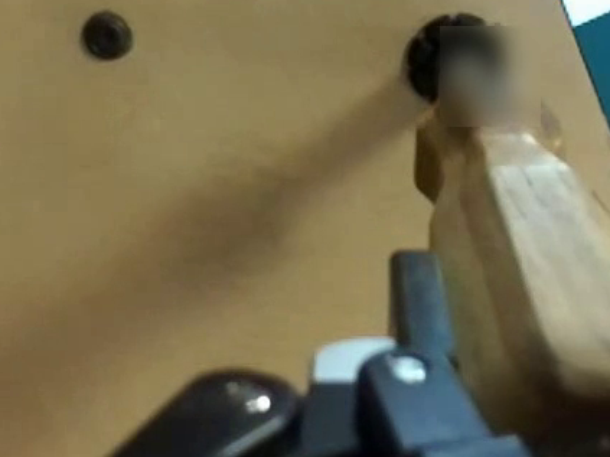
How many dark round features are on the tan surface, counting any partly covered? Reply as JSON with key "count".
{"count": 2}
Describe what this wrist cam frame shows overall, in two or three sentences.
A close, blurry view of a flat tan surface with dark round features near the top and a soft diagonal shadow across it. A light wood-coloured piece comes in from the right and reaches up to the upper-right dark feature, with a blurred patch over its tip. Black and grey gripper-like parts fill the bottom edge, and a bit of teal and white shows at the top-right corner.
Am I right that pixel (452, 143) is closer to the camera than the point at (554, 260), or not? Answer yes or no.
No
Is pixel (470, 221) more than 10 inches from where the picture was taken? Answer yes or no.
No
